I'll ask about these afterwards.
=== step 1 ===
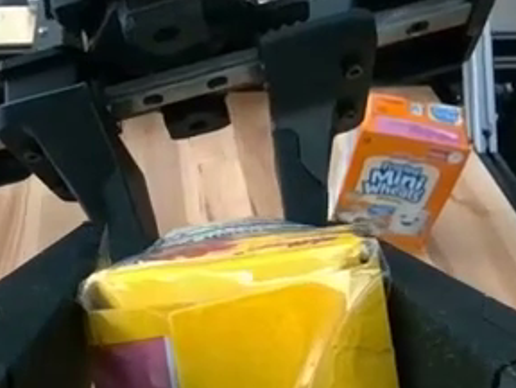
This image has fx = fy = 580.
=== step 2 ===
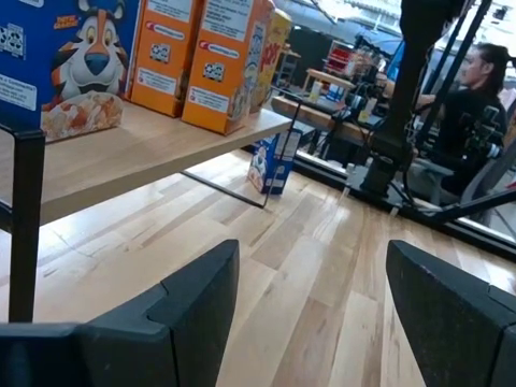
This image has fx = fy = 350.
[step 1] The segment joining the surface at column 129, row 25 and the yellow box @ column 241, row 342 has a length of 10.2cm.
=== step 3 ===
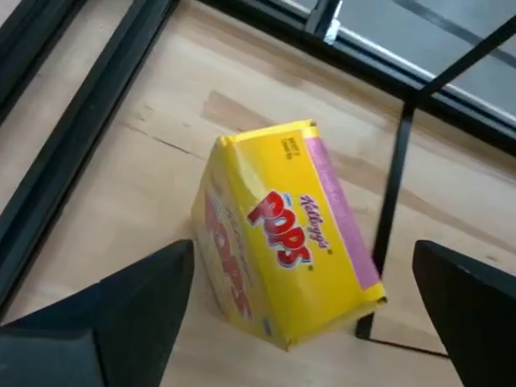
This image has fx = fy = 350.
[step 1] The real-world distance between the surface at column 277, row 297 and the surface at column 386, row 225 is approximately 40.4cm.
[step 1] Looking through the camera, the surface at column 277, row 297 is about 7.8cm away.
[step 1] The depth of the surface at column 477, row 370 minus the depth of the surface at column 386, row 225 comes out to -40.3cm.
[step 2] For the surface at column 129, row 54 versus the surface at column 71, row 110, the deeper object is the surface at column 129, row 54.
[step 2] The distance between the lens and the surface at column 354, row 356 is 32.2cm.
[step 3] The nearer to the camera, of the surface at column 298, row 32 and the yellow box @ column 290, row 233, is the yellow box @ column 290, row 233.
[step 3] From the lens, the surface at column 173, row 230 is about 22.7cm away.
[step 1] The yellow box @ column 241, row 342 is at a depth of 7.8cm.
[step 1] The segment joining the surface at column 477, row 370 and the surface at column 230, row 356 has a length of 2.9cm.
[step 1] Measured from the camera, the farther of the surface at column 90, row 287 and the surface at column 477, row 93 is the surface at column 477, row 93.
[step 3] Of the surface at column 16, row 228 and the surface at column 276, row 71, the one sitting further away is the surface at column 276, row 71.
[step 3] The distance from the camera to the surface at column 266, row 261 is 10.9cm.
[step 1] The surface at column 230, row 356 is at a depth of 7.8cm.
